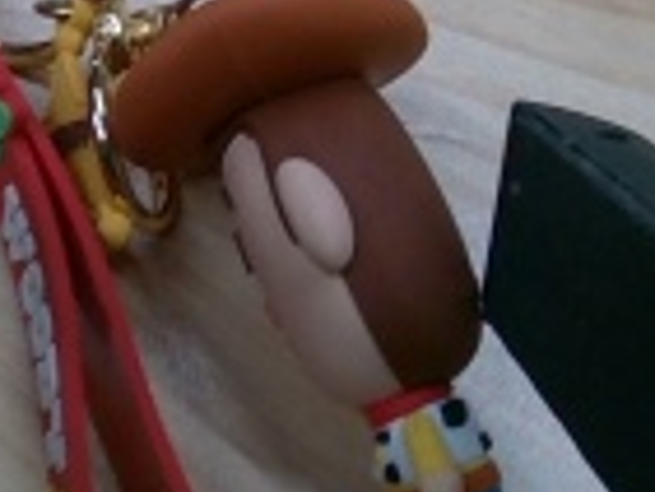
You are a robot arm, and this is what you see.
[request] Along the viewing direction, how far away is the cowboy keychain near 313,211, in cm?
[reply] Approx. 10.4 cm
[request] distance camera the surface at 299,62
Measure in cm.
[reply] Approx. 10.5 cm
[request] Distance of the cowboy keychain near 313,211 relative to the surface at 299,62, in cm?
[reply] Approx. 1.6 cm
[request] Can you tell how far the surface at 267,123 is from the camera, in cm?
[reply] Approx. 10.7 cm
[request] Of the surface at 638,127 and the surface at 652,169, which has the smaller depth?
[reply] The surface at 652,169
